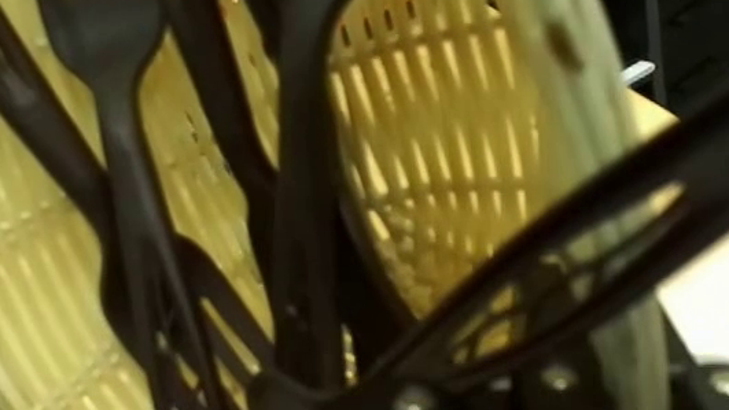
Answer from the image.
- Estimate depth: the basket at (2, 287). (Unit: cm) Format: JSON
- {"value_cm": 21.9}
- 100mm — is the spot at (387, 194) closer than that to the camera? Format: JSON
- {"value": false}
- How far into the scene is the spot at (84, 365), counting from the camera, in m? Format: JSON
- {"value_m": 0.223}
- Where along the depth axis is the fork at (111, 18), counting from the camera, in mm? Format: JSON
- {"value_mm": 203}
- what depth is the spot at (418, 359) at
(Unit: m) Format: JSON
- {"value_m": 0.130}
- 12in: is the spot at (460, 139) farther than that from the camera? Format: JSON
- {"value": false}
